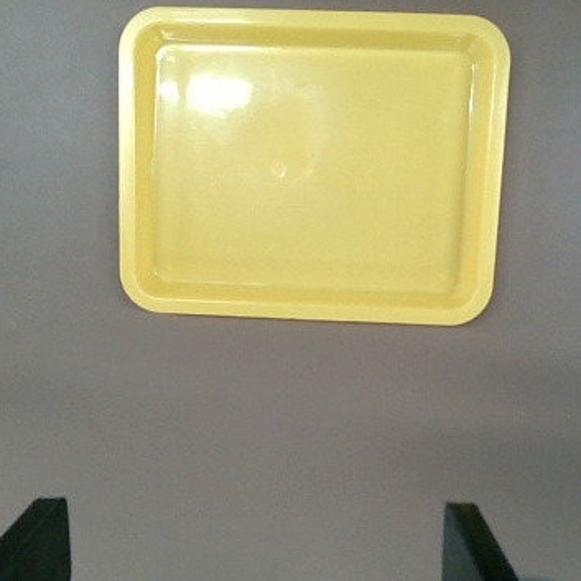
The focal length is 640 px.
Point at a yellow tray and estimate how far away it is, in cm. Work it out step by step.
Position in the image: (315, 22)
Endpoints: (118, 159), (502, 171)
Apparent size = sqrt((502 - 118)**2 + (171 - 159)**2) = 384 px
True size ~ 33.9 cm
Distance = focal length * true size / apparent size = 640 * 33.9 / 384 = 56.5 cm
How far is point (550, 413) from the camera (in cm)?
60.5
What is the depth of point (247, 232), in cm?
59.5
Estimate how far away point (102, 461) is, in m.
0.633
